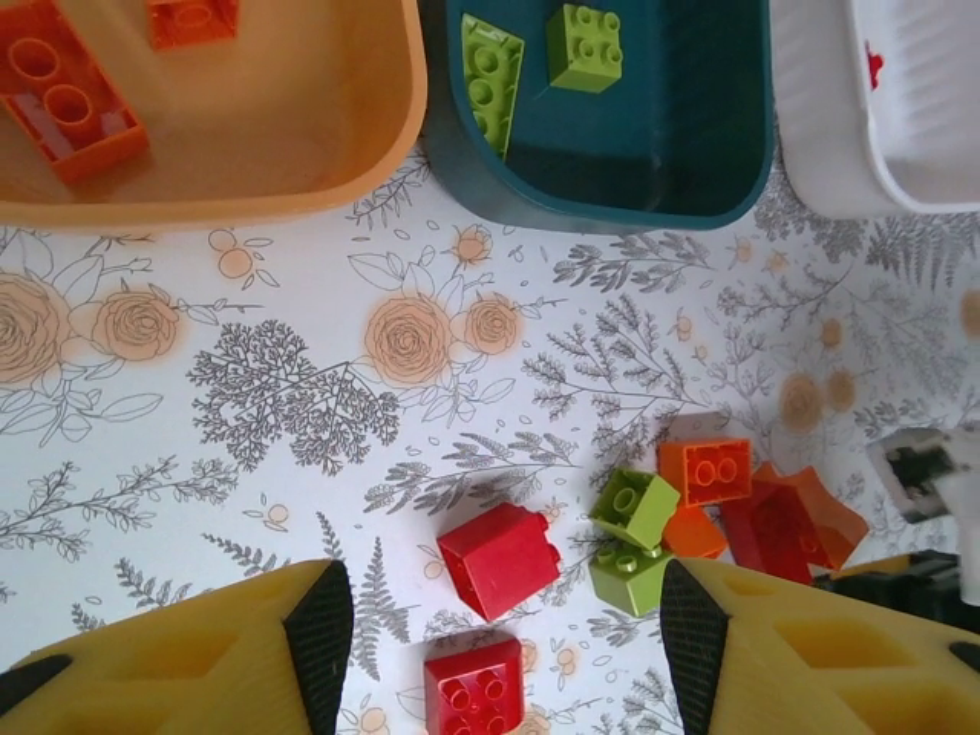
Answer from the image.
Query: To point directly at the lime green lego at pixel 584,34, which way does the arm need to shift in the wrist camera view, upward or downward?
(A) up
(B) down
Result: A
Query: Forward gap along the gripper's axis between gripper tips and the lime green lego at pixel 584,34?
(A) 14 cm
(B) 26 cm
(C) 4 cm
(D) 7 cm
Result: B
Query: Does aligning the hand with the lime green lego at pixel 584,34 involve moving right?
(A) No
(B) Yes
Result: B
Query: How far sideways must you move the gripper to be aligned with the orange sloped plastic brick at pixel 709,473?
(A) 11 cm to the left
(B) 11 cm to the right
Result: B
